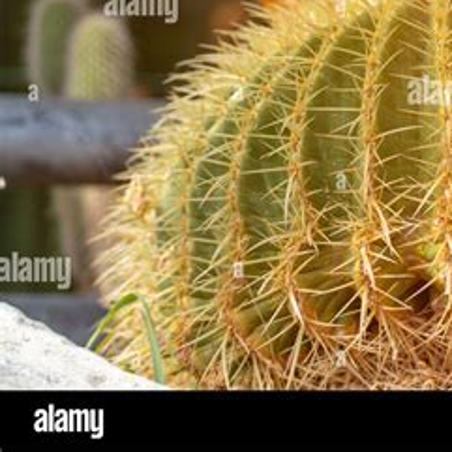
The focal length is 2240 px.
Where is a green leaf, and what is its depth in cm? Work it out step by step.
Pixel: (147, 331)
Edges: (111, 306), (165, 379)
Apparent span = √((165 − 111)² + (379 − 306)²) = 91 px
Actual span ≈ 5.4 cm
Distance = focal length × actual span / apparent span = 2240 × 5.4 / 91 = 132.9 cm
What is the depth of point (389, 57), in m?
1.293
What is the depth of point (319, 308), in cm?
128.7
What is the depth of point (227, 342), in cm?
130.8
